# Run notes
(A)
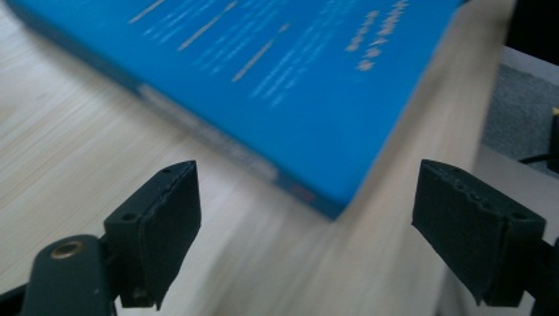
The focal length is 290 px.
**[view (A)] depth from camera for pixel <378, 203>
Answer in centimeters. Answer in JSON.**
{"answer_cm": 15.2}

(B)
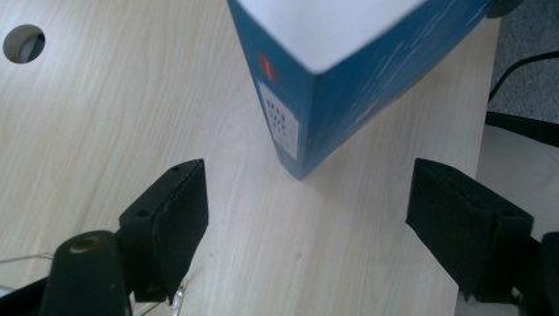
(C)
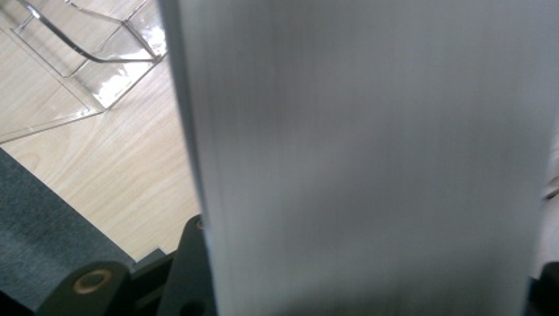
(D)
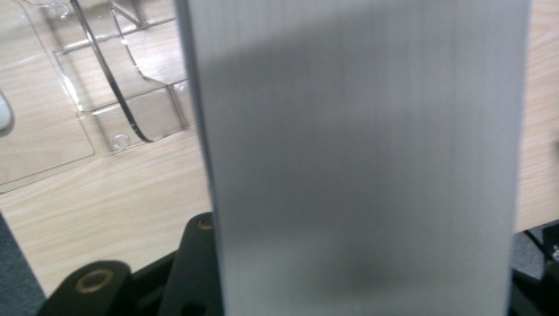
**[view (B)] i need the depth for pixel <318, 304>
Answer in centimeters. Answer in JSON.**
{"answer_cm": 26.9}

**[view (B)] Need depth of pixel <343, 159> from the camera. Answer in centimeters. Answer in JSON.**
{"answer_cm": 29.3}

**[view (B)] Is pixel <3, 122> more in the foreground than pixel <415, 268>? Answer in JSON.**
{"answer": false}

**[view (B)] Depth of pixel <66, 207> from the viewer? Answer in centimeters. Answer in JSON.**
{"answer_cm": 29.6}

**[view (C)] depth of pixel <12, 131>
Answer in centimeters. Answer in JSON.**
{"answer_cm": 30.0}

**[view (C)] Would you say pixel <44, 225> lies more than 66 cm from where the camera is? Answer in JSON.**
{"answer": true}

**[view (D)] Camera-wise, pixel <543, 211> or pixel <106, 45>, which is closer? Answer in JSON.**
{"answer": "pixel <106, 45>"}

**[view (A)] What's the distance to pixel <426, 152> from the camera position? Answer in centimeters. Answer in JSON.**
{"answer_cm": 17.3}

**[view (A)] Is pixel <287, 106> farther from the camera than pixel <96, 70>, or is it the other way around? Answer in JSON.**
{"answer": "pixel <96, 70>"}

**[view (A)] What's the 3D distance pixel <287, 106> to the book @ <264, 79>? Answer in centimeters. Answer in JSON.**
{"answer_cm": 2.1}

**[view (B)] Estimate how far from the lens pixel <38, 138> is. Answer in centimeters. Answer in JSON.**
{"answer_cm": 31.1}

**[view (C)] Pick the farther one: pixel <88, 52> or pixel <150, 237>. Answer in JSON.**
{"answer": "pixel <150, 237>"}

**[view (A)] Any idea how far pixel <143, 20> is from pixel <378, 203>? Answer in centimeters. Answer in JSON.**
{"answer_cm": 16.9}

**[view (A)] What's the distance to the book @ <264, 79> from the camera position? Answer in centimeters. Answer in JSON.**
{"answer_cm": 15.2}

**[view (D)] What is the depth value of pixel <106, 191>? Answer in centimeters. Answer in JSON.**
{"answer_cm": 29.1}

